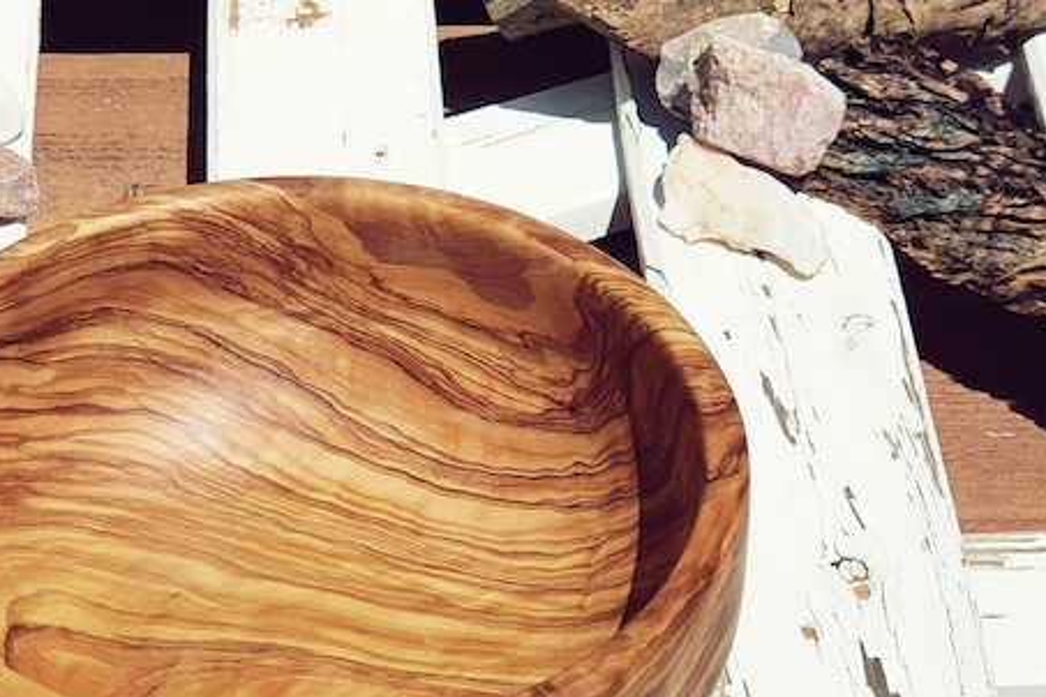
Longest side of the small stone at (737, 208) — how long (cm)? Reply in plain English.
The longest visible dimension of the small stone at (737, 208) is 6.7 centimeters.

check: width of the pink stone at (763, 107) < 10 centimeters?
Yes

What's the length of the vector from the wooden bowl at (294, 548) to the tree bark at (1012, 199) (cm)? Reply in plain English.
The direct distance between the wooden bowl at (294, 548) and the tree bark at (1012, 199) works out to 30.2 centimeters.

